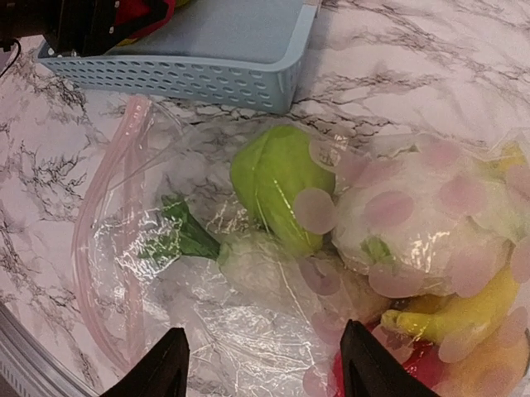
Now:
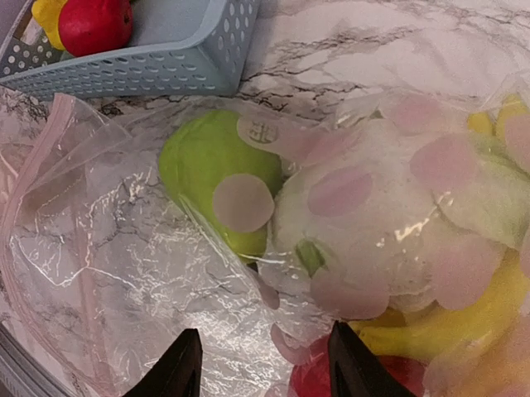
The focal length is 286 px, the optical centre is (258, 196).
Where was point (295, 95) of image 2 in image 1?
[338, 123]
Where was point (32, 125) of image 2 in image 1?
[65, 110]
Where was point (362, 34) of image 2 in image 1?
[396, 77]
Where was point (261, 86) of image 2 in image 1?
[308, 110]
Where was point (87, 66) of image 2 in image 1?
[156, 65]
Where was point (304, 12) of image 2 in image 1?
[349, 49]
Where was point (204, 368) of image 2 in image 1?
[232, 358]
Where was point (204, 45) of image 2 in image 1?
[284, 72]
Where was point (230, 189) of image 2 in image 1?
[308, 197]
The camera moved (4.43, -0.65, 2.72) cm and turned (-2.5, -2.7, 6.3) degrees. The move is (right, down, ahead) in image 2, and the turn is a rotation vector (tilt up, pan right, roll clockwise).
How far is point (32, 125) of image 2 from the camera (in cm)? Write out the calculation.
In image 1: (65, 110)
Lens distortion: too large to triangulate
Depth by eye ~ 28.2 cm
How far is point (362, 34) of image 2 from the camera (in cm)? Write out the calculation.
In image 1: (396, 77)
Lens distortion: too large to triangulate
Depth by eye ~ 19.5 cm
